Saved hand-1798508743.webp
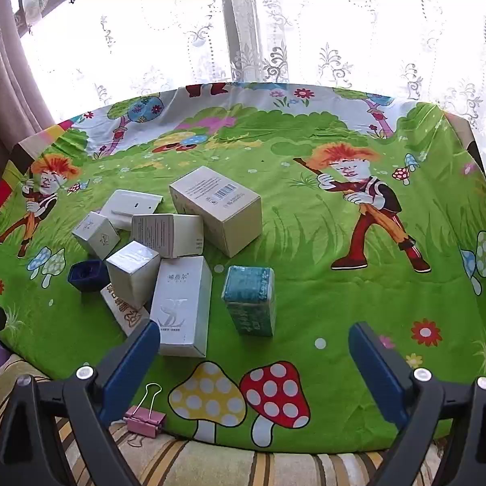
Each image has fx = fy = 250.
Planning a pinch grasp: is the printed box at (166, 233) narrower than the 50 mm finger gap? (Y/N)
Y.
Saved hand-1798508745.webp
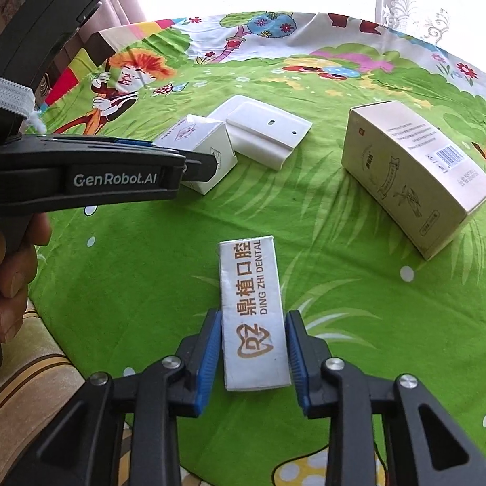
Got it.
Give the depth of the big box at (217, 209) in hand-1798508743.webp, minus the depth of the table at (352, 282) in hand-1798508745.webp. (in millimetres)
93 mm.
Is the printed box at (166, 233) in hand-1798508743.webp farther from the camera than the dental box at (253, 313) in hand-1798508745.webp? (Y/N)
Y.
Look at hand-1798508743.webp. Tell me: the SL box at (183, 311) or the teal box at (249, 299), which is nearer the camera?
The teal box.
